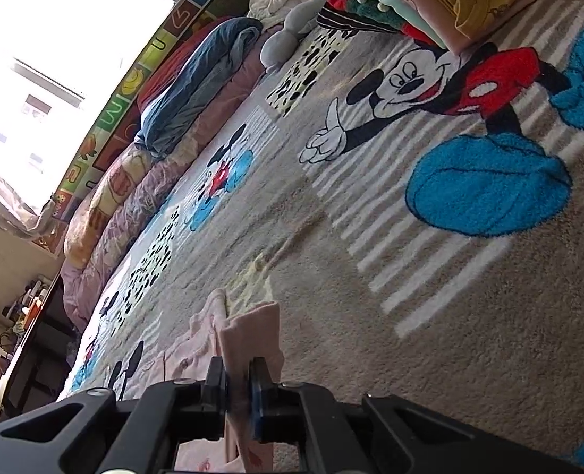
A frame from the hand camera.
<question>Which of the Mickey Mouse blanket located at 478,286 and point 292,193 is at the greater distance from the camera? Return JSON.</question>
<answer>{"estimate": "point 292,193"}</answer>
